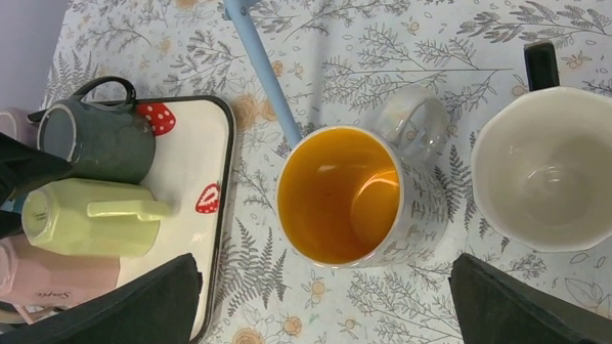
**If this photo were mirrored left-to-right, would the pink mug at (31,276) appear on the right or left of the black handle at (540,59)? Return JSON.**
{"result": "right"}

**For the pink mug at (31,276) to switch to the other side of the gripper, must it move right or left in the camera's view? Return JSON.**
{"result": "right"}

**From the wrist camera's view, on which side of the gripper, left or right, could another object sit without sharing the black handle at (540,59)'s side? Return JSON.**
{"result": "left"}

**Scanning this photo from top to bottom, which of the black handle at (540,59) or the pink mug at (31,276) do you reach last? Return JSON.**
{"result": "the pink mug"}

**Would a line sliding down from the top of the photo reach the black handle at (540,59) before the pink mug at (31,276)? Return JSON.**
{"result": "yes"}

